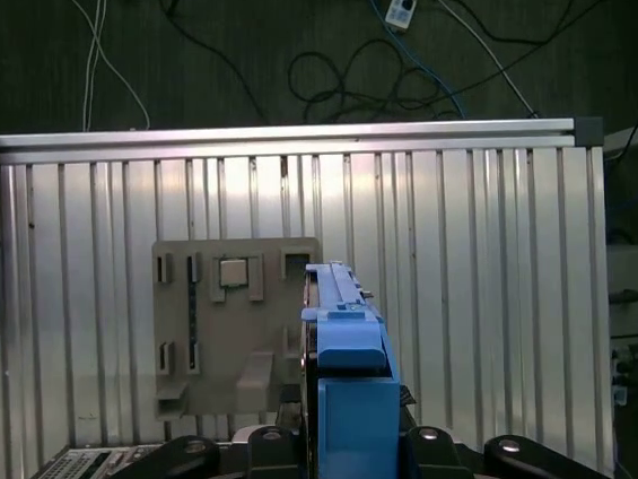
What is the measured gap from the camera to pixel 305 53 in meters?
1.398

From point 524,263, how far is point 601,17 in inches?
51.94

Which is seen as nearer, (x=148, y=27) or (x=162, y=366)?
(x=162, y=366)

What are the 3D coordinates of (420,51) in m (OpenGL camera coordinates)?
(0.323, 0.599, -1.416)

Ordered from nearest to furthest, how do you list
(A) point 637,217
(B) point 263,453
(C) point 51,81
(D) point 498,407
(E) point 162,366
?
(B) point 263,453 < (E) point 162,366 < (D) point 498,407 < (C) point 51,81 < (A) point 637,217

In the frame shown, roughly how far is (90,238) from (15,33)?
122.7 cm

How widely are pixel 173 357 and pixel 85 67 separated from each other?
1.203 meters

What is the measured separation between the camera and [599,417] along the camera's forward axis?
0.592 meters

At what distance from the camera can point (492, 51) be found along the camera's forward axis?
1.430 m

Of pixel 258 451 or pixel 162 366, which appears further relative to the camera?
pixel 162 366

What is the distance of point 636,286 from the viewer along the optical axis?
1056 mm

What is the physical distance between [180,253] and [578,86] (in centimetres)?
144.7

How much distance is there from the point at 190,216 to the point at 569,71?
141.2 centimetres

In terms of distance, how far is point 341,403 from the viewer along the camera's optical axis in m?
0.116

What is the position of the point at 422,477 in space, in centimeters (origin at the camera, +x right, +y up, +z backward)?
(2.2, -5.0, -9.5)

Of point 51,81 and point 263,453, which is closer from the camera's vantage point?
point 263,453

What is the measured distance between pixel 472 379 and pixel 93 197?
0.537 metres

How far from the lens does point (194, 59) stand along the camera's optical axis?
1.383 metres

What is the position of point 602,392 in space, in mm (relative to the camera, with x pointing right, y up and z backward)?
(373, -201, -592)

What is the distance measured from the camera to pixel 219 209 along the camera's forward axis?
22.17 inches

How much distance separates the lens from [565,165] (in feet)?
1.920

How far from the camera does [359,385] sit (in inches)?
4.55

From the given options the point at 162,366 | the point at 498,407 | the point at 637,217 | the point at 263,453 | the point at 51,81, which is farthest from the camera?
the point at 637,217
